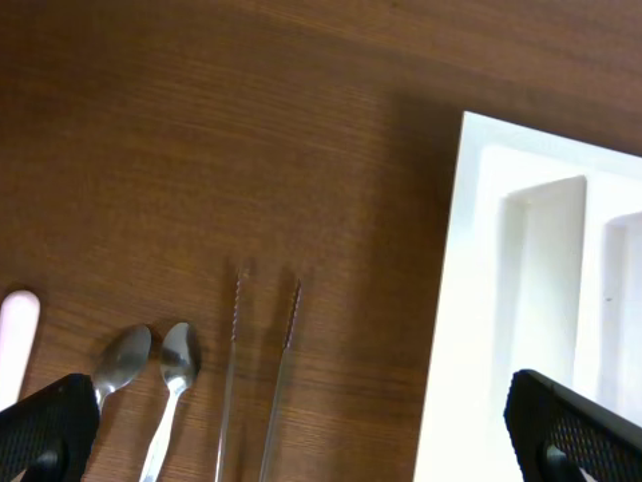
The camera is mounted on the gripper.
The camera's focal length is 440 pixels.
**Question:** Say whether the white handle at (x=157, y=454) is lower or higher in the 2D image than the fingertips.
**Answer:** Lower

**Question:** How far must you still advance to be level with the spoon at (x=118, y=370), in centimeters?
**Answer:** Roughly 13.1 centimeters

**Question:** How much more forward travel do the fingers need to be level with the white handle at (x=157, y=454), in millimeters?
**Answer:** Roughly 111 millimeters

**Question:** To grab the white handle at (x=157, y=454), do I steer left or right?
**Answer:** Left

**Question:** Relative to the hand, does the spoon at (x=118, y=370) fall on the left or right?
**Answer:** Left

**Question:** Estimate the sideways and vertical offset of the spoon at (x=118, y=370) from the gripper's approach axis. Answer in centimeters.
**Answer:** 11.3 centimeters to the left and 11.4 centimeters down

